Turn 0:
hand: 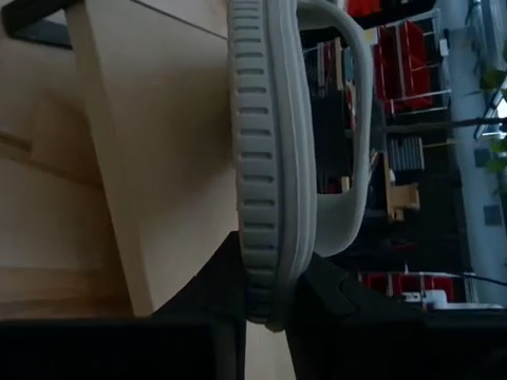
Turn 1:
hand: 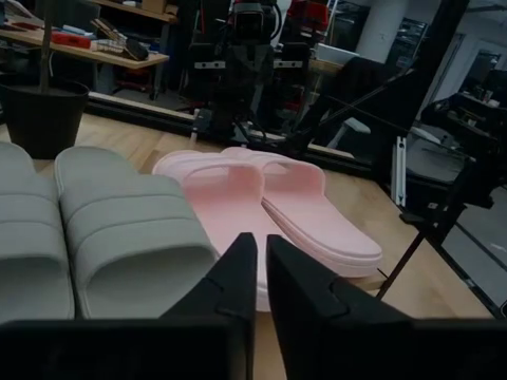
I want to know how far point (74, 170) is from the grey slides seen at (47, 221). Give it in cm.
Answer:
11 centimeters
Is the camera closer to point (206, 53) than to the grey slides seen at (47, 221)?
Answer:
no
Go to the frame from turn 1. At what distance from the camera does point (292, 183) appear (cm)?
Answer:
39 centimeters
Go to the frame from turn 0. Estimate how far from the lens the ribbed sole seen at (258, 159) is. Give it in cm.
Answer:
8 centimeters
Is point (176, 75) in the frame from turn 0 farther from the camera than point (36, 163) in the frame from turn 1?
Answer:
no
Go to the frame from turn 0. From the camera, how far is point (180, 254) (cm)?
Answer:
16 centimeters
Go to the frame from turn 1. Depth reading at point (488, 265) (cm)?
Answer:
291 centimeters
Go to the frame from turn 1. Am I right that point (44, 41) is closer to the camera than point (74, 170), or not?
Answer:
no
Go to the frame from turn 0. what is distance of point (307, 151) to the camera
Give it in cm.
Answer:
8 centimeters
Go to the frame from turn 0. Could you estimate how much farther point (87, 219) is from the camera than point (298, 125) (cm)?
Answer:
8 centimeters
